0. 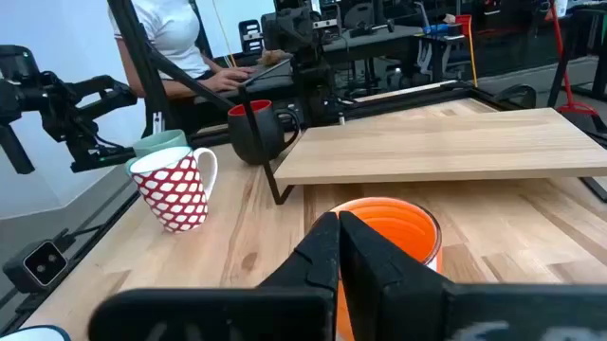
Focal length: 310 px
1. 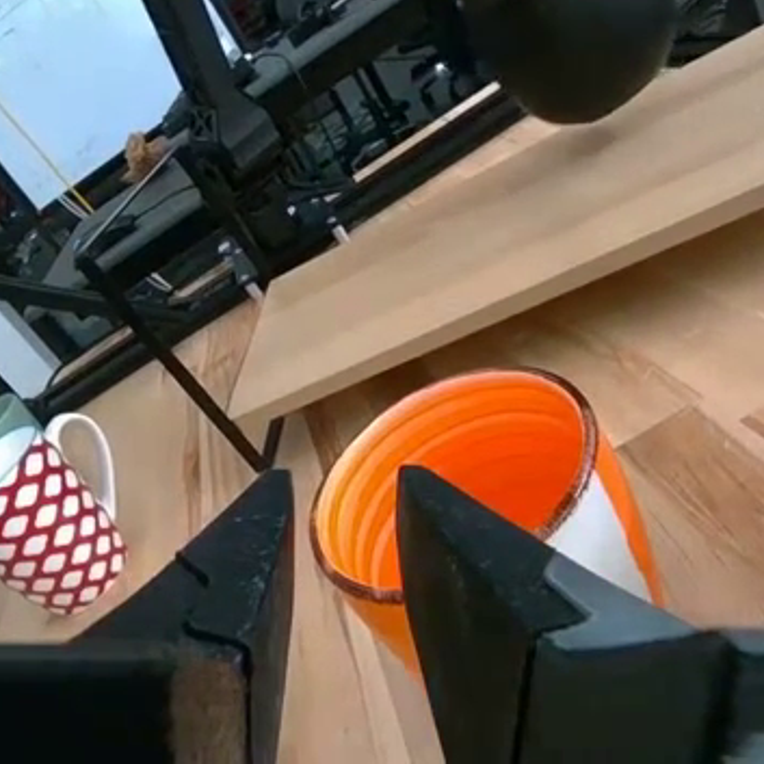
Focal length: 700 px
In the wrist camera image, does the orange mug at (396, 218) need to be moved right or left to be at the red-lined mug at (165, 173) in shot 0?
left
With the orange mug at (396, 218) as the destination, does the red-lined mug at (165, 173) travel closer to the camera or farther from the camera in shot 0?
closer
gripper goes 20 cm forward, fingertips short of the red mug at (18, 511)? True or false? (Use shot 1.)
true
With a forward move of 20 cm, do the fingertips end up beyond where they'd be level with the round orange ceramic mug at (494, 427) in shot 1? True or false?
true
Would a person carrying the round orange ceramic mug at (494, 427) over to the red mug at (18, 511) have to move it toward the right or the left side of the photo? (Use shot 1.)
left
